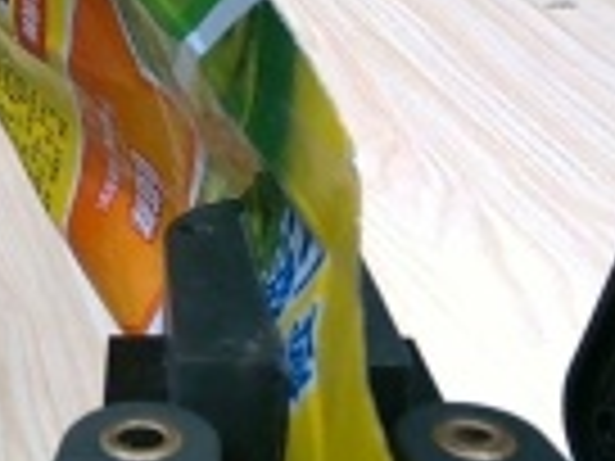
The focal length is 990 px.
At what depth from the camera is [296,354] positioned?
7.8cm

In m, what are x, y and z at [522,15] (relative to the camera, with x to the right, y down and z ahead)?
(0.102, -0.105, 0.499)

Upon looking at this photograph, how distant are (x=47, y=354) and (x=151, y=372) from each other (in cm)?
25.6

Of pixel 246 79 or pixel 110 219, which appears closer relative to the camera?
pixel 246 79

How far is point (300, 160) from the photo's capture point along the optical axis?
0.08 m

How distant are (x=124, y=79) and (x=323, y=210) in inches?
2.10

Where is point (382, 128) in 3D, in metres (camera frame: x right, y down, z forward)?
(0.030, -0.044, 0.429)

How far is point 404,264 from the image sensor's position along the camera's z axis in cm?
36.4

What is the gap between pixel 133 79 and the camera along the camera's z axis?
4.69 inches

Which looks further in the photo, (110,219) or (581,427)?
(581,427)

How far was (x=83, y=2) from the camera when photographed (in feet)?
0.37

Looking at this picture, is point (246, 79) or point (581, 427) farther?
point (581, 427)

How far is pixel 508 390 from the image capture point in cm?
31.8

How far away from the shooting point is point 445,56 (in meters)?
0.47

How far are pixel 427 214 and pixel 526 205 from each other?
0.123ft

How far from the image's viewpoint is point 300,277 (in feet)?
0.27

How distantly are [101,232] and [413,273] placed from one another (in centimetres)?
21.3

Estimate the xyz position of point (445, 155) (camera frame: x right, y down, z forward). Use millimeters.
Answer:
(54, -31, 413)

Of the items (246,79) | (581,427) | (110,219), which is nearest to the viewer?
(246,79)

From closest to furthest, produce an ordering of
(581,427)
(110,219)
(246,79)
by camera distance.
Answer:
(246,79) < (110,219) < (581,427)

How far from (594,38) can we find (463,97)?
0.08 metres

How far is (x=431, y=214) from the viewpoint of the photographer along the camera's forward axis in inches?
15.14
